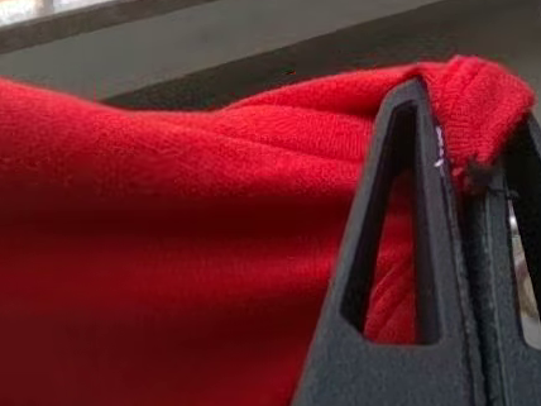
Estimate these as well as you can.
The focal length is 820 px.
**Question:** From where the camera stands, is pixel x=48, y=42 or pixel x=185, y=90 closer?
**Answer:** Pixel x=48, y=42.

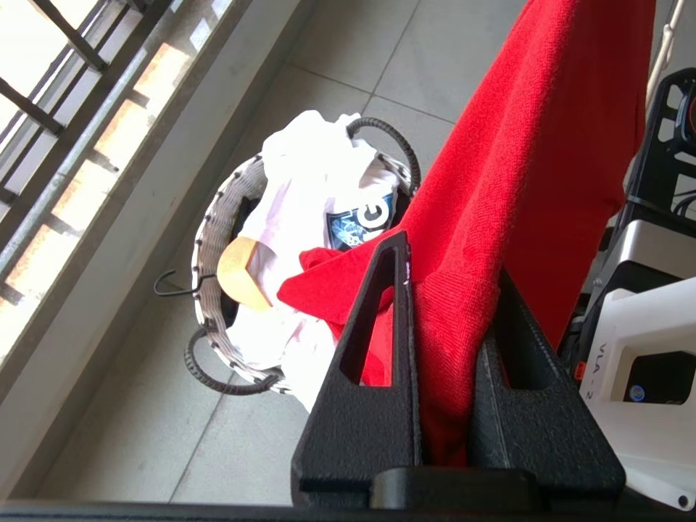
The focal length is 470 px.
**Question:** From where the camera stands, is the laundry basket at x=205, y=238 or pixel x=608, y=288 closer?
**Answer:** Pixel x=608, y=288.

